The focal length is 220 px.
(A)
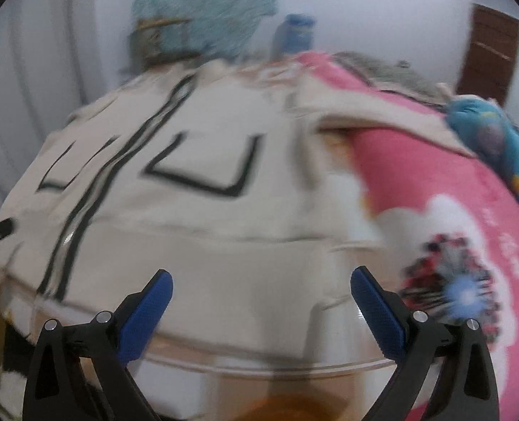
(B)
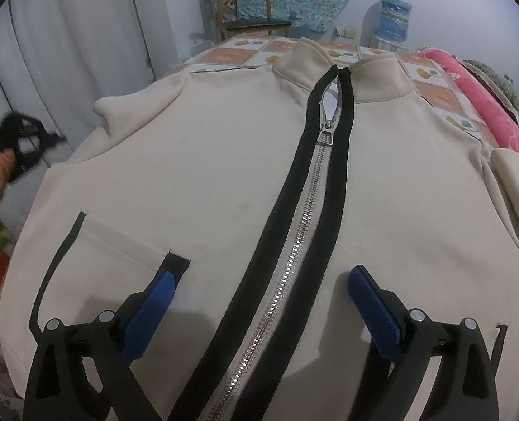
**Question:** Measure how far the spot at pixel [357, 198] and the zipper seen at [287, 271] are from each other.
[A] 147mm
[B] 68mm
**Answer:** B

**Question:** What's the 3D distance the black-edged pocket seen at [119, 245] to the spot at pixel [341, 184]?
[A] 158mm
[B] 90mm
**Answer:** A

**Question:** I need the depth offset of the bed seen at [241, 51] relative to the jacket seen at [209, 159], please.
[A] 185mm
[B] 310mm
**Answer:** A

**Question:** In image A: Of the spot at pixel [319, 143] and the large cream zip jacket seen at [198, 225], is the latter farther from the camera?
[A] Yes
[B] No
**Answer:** B

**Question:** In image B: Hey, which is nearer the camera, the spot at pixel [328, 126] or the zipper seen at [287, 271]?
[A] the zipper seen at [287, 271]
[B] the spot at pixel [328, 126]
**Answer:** A

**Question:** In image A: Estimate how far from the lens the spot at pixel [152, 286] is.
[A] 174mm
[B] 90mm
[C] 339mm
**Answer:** B

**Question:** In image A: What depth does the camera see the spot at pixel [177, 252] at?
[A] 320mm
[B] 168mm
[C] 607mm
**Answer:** B

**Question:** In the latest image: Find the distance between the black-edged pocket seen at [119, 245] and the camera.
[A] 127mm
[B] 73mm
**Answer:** A

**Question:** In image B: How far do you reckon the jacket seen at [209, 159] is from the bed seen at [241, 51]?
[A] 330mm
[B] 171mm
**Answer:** A

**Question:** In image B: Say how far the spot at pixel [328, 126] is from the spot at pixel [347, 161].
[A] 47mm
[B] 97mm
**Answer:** A

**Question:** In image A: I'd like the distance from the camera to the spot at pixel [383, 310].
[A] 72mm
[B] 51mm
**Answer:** A

